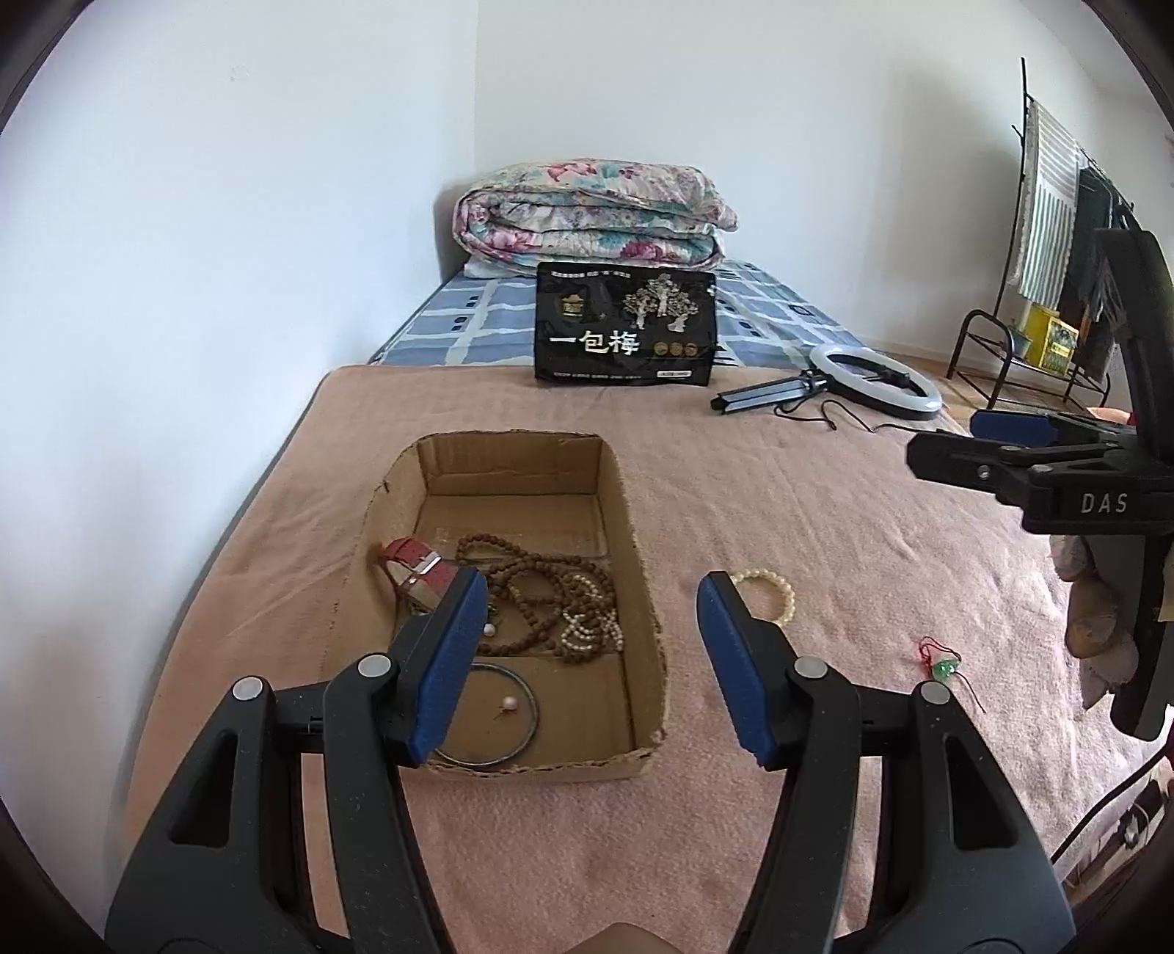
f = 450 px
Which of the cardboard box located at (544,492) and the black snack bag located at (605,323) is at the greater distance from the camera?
the black snack bag

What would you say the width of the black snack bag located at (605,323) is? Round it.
15 centimetres

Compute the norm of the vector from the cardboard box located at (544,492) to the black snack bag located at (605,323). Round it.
26 centimetres

